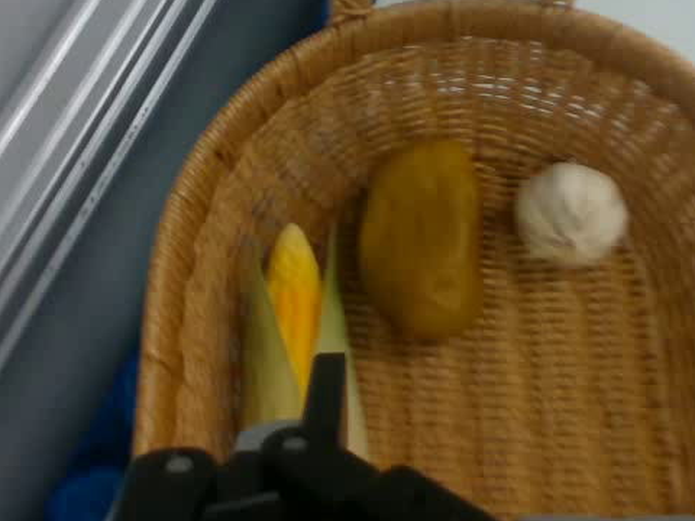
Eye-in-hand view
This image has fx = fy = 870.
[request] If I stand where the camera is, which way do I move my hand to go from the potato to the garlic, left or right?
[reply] Right.
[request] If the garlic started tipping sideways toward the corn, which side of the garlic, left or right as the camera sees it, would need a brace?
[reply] Left.
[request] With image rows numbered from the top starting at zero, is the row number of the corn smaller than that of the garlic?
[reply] No.
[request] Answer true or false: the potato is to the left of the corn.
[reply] False.
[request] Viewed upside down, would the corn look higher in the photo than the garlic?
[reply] Yes.
